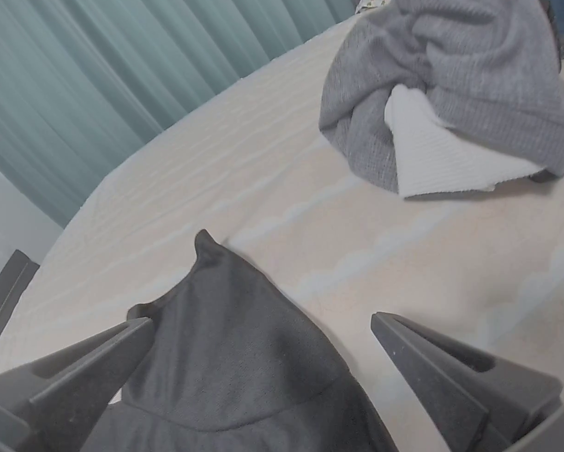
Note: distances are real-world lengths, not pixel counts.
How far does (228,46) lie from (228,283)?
4.004 feet

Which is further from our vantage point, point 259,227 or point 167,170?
point 167,170

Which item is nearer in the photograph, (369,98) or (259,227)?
(369,98)

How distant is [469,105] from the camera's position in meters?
0.102

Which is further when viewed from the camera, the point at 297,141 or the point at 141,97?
the point at 141,97

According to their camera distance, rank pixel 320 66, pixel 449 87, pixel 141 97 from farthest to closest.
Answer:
pixel 141 97 > pixel 320 66 > pixel 449 87

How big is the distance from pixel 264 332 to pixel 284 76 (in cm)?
62.2

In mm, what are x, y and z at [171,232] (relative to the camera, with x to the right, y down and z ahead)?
(-151, 11, 309)

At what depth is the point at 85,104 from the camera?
1025 mm

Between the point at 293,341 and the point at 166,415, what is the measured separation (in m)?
0.109

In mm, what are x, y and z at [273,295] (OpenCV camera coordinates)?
(-6, 47, 162)

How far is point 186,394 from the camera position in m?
0.139

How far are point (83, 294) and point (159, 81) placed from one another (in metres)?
1.169

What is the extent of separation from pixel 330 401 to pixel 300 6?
4.366ft

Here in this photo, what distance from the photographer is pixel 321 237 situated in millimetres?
186

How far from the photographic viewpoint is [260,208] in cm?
24.7

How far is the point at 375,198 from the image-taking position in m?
0.184

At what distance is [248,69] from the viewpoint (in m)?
1.060

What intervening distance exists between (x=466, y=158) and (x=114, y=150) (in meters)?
1.726

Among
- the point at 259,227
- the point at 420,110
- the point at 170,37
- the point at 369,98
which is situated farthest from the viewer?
the point at 170,37

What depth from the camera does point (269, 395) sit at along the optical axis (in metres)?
0.118

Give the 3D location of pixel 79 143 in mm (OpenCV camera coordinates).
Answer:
(-1350, -528, 1205)

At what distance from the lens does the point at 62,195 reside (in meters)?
1.493
